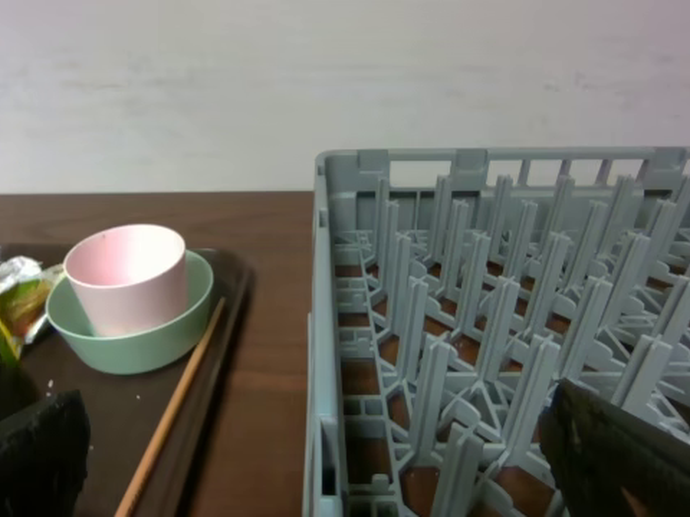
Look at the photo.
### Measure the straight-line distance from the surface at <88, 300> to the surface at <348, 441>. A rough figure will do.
18 centimetres

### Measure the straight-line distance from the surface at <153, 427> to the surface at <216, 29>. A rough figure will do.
43 centimetres

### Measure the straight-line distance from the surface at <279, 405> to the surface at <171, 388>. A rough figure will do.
7 centimetres

